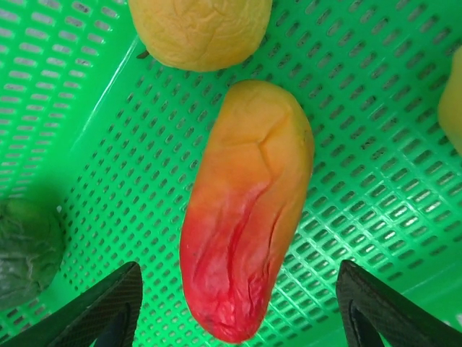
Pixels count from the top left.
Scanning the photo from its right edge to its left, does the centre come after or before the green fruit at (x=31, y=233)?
before
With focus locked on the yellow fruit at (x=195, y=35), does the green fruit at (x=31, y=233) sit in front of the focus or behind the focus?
behind the focus
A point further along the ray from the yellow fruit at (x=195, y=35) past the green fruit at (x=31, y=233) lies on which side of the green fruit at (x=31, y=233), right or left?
left
